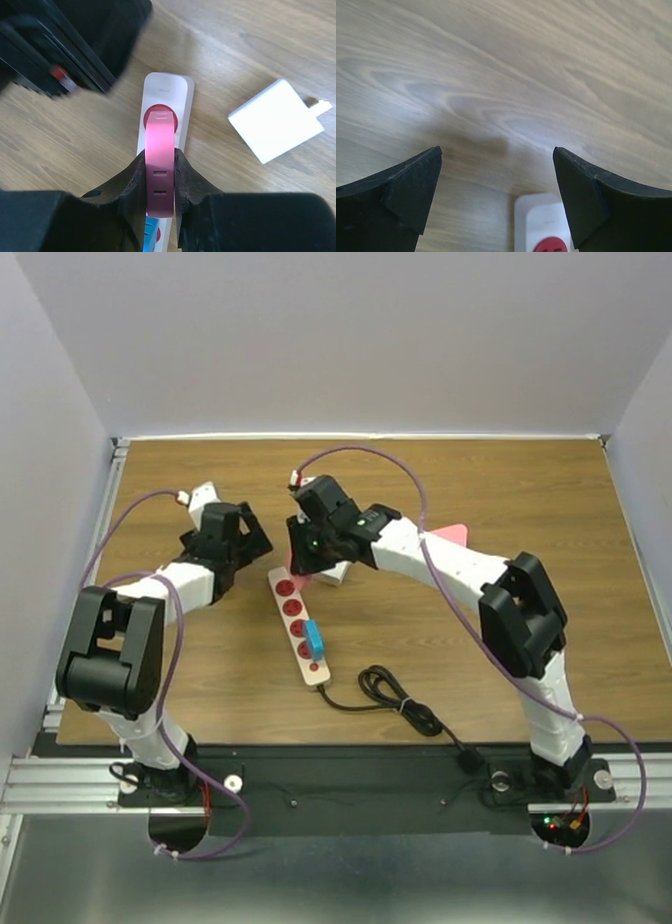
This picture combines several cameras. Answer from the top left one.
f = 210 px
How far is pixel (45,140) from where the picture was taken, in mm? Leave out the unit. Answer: 309
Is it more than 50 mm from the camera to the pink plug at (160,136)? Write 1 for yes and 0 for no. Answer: 1
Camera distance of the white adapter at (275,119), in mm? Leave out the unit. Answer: 174
